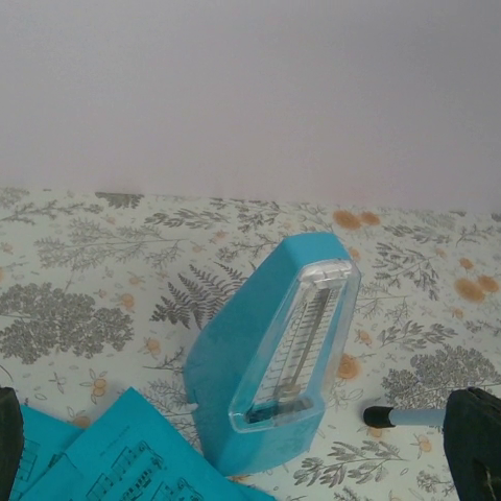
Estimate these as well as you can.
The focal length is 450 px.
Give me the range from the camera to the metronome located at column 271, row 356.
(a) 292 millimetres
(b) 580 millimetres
(a) 292 millimetres

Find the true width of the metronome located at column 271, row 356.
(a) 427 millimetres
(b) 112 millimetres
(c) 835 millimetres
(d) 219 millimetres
(b) 112 millimetres

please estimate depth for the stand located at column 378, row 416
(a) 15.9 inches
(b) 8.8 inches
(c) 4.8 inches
(a) 15.9 inches

